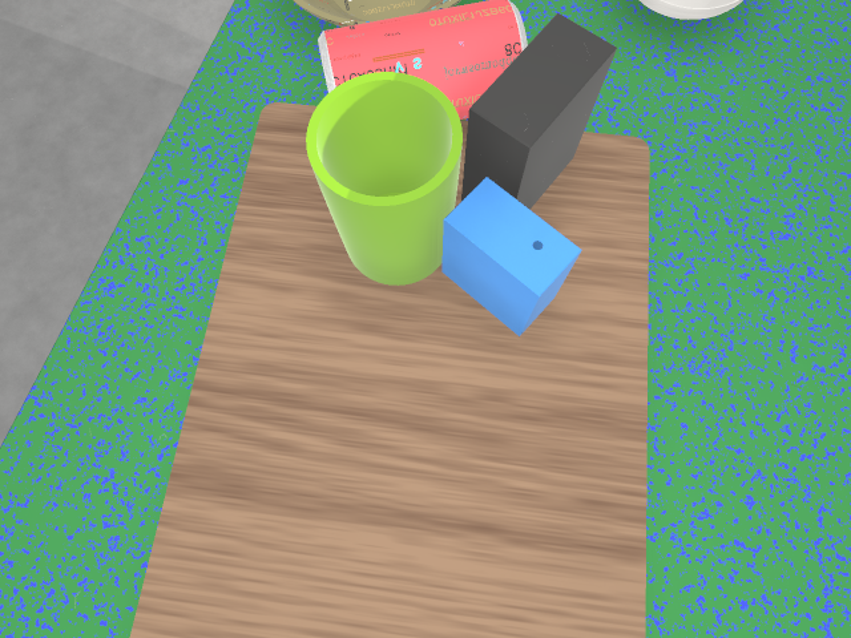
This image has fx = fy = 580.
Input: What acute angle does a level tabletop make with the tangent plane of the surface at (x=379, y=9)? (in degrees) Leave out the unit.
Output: 0
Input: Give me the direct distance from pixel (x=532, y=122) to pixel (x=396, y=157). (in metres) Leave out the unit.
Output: 0.092
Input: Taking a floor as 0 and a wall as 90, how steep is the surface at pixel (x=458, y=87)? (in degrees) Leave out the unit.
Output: 62
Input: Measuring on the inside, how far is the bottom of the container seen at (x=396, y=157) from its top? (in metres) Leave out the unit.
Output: 0.102
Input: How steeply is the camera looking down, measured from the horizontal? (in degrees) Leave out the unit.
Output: 72
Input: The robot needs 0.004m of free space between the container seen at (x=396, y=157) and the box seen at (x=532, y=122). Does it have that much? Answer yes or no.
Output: yes
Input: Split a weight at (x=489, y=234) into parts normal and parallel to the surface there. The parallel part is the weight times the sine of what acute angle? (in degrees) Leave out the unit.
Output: 0
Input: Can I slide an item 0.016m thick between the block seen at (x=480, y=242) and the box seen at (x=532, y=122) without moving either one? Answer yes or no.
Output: no
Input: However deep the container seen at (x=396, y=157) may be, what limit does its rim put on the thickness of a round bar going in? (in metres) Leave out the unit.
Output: 0.064
